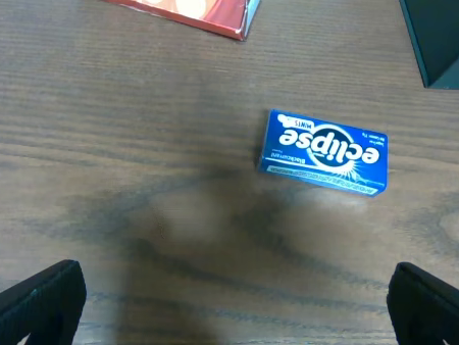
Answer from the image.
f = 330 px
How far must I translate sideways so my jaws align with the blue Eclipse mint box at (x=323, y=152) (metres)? Right: 0.054 m.
